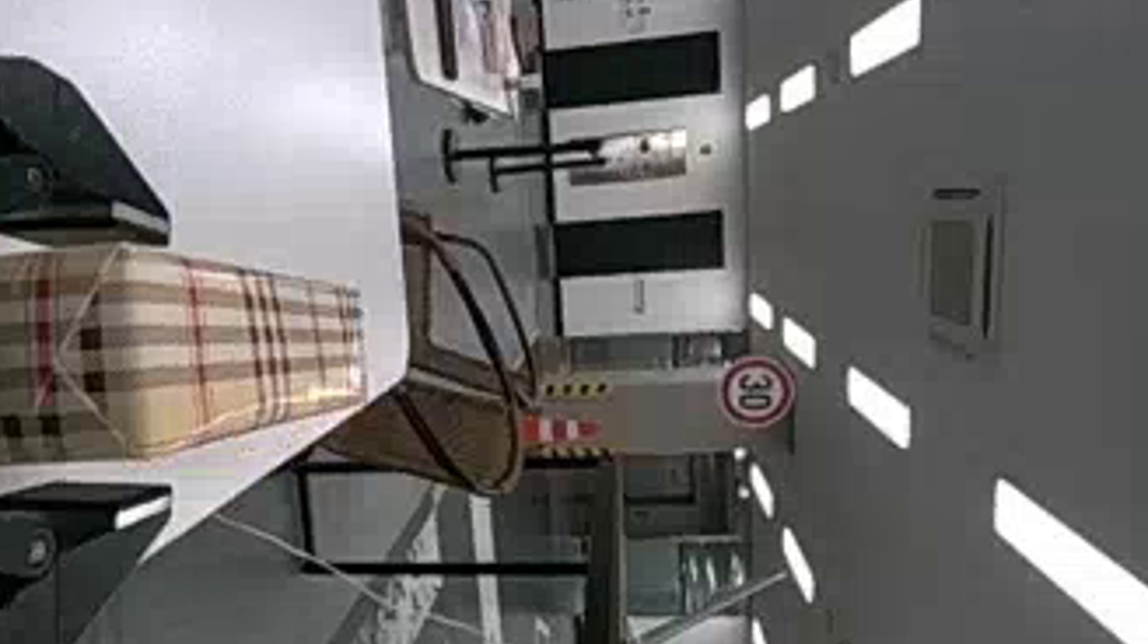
### Find the true width of the printed round sign near x=757, y=390.
(1) 0.43 metres (2) 0.70 metres
(1) 0.43 metres

### What's the range from the camera to the printed round sign near x=757, y=390?
(1) 9.72 metres (2) 13.93 metres (3) 4.74 metres (4) 6.79 metres
(3) 4.74 metres

